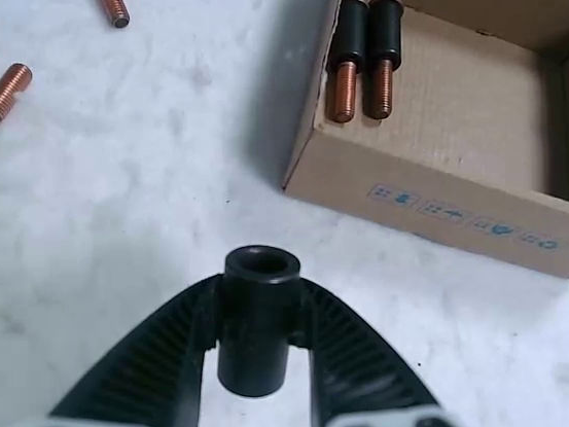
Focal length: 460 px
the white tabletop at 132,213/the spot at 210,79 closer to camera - the white tabletop at 132,213
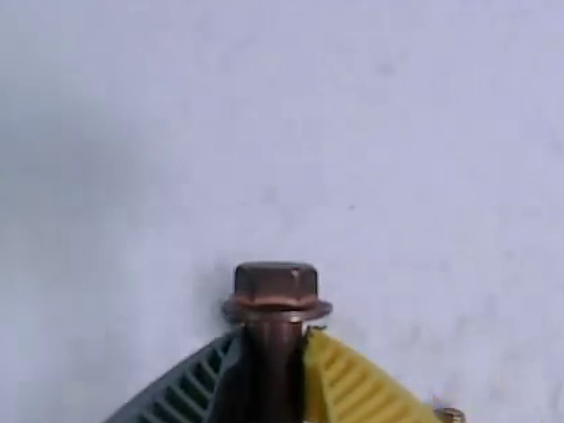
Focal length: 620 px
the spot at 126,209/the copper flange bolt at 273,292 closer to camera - the copper flange bolt at 273,292
